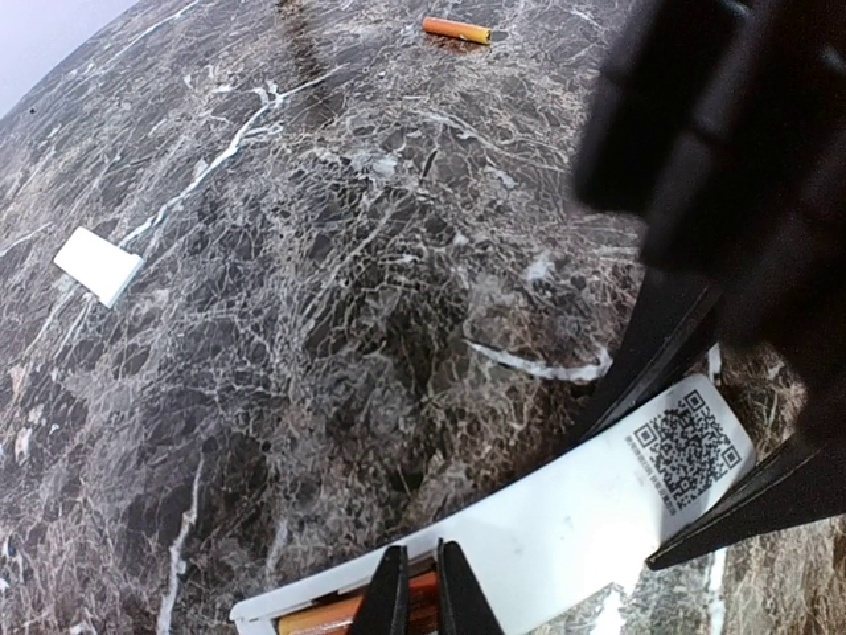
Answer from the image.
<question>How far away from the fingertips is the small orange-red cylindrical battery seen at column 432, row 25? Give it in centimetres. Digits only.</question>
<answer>27.4</answer>
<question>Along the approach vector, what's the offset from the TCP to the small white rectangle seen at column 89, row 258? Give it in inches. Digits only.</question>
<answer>4.4</answer>
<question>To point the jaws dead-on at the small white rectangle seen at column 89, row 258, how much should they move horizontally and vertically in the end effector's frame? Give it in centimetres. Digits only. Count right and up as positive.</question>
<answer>[-15.8, 4.1]</answer>
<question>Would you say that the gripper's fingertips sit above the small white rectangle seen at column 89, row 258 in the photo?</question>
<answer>no</answer>
